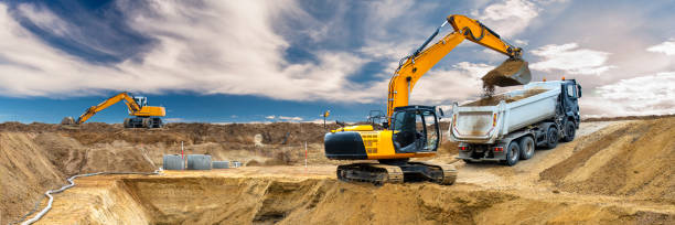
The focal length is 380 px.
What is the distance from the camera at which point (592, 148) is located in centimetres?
1202

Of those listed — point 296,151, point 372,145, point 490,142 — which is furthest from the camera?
point 296,151

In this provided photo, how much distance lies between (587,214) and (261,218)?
9.61m

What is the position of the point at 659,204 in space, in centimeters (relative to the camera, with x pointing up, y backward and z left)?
(-137, -566, -479)

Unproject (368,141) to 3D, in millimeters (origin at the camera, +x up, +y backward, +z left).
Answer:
(-674, -8773, -725)

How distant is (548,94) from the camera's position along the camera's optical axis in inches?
551

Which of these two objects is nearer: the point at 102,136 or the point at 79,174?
the point at 79,174

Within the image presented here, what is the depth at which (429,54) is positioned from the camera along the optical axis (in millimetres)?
11594

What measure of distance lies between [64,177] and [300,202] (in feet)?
27.3

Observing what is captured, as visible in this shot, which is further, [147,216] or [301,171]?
[301,171]

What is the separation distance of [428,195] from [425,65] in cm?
495

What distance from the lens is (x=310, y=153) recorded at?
24.6 metres

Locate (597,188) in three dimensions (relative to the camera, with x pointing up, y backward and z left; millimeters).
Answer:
(-1625, -8180, -5587)

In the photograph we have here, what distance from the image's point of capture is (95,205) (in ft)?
30.7

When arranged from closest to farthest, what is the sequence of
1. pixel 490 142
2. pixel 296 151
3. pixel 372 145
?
pixel 372 145, pixel 490 142, pixel 296 151

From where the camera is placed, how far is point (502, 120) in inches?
485

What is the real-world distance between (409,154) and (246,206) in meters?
6.56

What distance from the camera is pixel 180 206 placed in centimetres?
1398

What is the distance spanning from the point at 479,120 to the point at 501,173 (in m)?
1.86

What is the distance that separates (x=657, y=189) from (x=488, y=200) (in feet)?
9.78

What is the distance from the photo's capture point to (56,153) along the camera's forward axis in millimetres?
16812

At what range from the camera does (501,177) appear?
11.9 meters

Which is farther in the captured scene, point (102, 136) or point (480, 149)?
point (102, 136)
